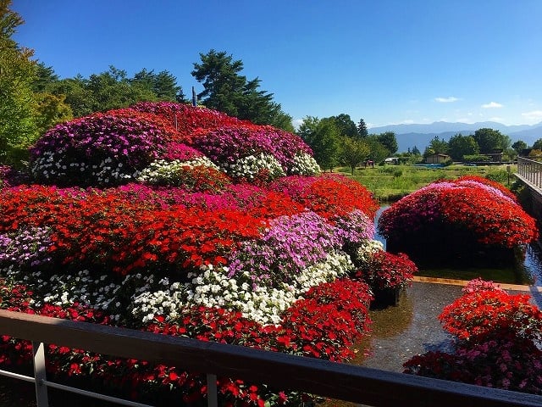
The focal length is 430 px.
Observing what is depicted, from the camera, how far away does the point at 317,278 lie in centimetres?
528

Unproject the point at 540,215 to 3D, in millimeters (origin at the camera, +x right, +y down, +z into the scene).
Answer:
(8664, 394, 13773)

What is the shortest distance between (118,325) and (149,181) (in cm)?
382

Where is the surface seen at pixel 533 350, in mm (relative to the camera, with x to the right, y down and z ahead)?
(2044, 1142, 3334)

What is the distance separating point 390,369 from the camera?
4.33 meters

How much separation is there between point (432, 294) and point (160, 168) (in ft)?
16.5

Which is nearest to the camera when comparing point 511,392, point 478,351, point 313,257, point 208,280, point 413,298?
point 511,392

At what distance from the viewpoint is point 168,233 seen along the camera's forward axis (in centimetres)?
443

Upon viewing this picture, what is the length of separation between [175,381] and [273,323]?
1050 mm

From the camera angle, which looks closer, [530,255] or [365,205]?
[365,205]

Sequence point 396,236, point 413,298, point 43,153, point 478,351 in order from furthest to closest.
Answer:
point 396,236 > point 43,153 > point 413,298 > point 478,351

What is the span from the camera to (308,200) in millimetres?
7207

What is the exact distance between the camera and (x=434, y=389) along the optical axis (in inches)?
40.6

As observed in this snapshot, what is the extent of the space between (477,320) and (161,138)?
20.7 feet

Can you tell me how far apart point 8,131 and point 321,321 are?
1388 cm

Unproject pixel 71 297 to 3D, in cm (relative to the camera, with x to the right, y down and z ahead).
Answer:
(-207, 97, 444)

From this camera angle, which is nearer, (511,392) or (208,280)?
(511,392)

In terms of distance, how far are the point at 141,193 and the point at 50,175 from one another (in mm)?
2609

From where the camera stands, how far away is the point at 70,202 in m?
5.93

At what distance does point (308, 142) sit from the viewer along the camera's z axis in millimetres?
44594

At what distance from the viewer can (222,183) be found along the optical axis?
7.39 metres

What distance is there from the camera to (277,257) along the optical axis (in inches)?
188

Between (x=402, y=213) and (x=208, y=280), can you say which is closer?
(x=208, y=280)
